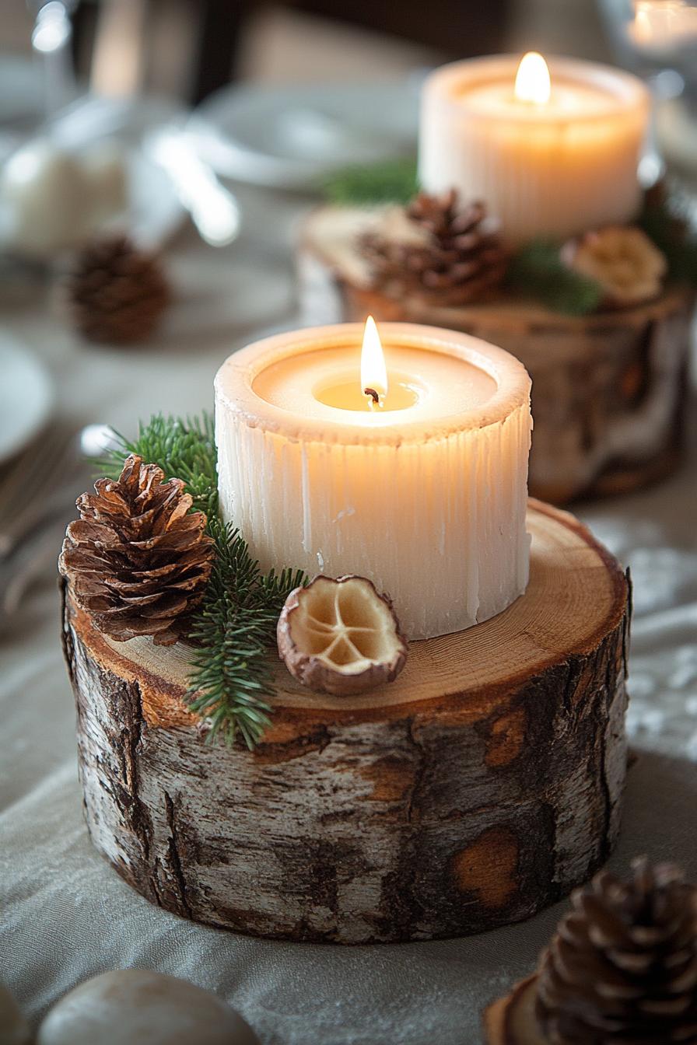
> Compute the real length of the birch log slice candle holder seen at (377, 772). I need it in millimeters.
155 millimeters end to end.
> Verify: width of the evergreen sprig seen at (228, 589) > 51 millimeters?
No.
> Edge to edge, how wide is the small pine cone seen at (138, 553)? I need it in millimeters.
Just about 44 millimeters.
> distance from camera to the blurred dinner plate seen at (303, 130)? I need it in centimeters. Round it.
It's about 102 centimeters away.
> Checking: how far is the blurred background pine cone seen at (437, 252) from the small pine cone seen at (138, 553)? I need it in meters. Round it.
They're about 0.28 meters apart.
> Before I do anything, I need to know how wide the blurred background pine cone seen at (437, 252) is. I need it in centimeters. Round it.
Roughly 4 centimeters.
